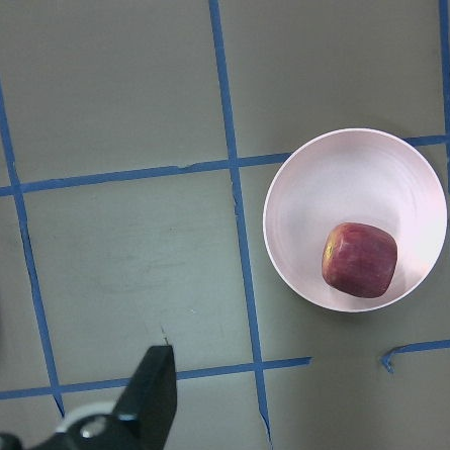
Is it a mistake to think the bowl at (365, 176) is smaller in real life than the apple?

yes

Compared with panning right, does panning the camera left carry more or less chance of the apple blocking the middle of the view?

less

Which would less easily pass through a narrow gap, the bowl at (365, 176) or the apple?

the bowl

